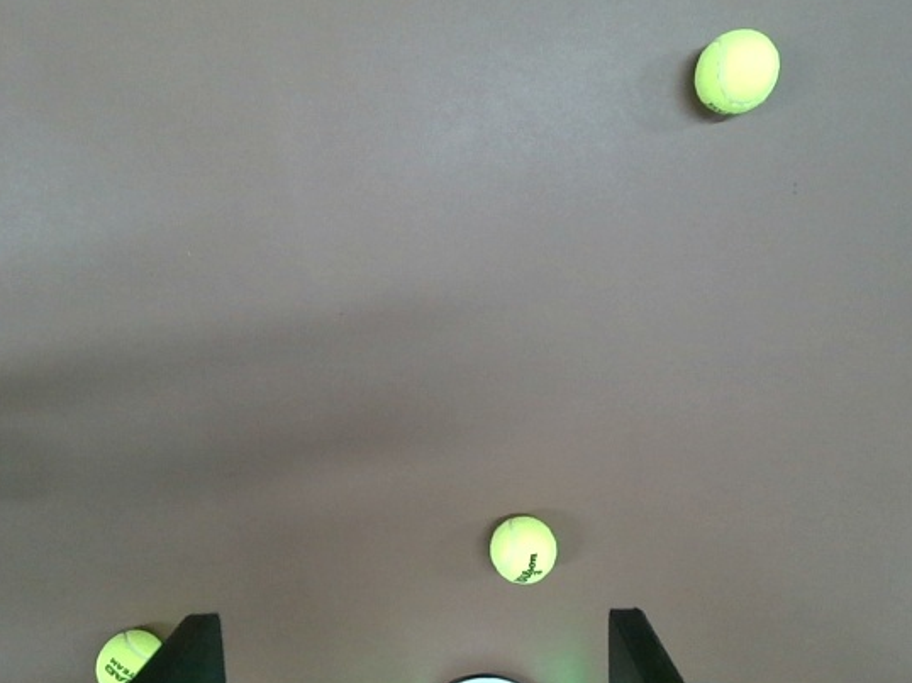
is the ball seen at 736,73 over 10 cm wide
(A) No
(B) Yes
(A)
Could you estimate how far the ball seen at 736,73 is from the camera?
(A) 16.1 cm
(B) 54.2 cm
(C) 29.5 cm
(B)
